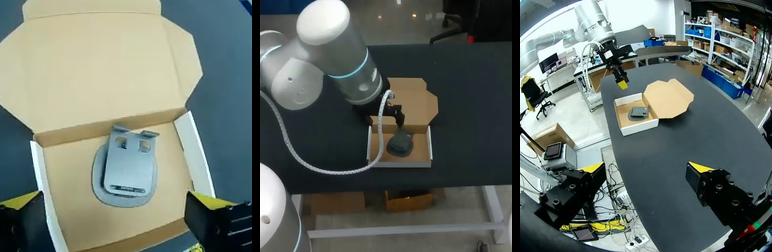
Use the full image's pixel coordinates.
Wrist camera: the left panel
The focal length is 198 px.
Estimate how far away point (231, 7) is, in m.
0.459
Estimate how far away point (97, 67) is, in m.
0.227
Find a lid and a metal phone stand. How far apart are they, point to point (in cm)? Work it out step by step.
Lid: at (92, 62), depth ≈ 22.5 cm
Metal phone stand: at (125, 168), depth ≈ 23.7 cm
Offset across the image ≈ 13.3 cm
Depth offset = 23.7 - 22.5 = 1.2 cm
Total distance = √(offset across the image² + depth offset²) = √(13.3² + 1.2²) = 13.4 cm
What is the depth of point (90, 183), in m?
0.238
